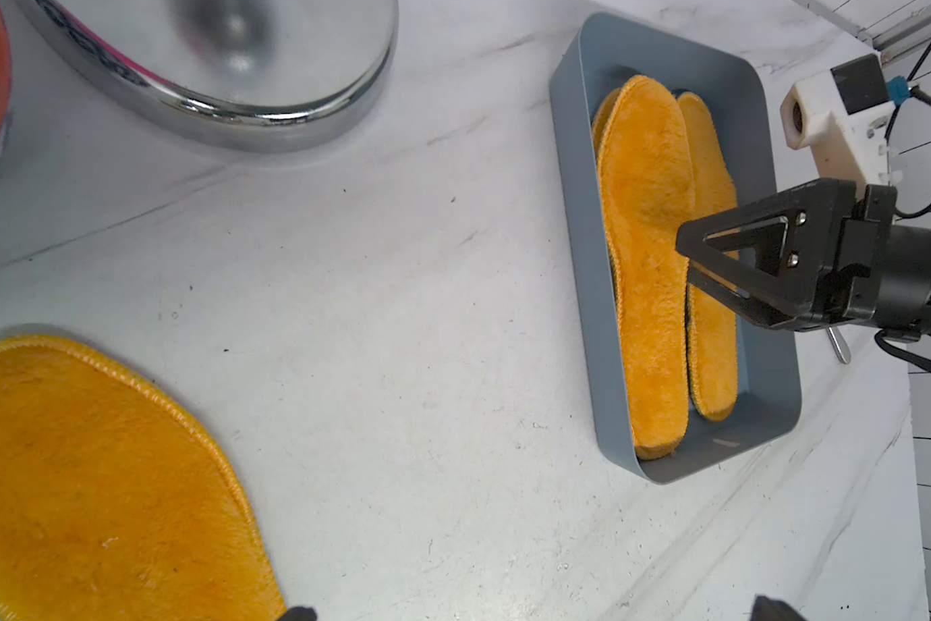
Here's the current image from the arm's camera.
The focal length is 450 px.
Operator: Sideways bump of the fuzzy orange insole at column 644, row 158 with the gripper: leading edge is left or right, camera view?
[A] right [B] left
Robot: A
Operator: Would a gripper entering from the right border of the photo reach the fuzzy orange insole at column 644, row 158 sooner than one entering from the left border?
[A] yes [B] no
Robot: A
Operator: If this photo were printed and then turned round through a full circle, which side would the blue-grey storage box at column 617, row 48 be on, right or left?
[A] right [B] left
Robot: A
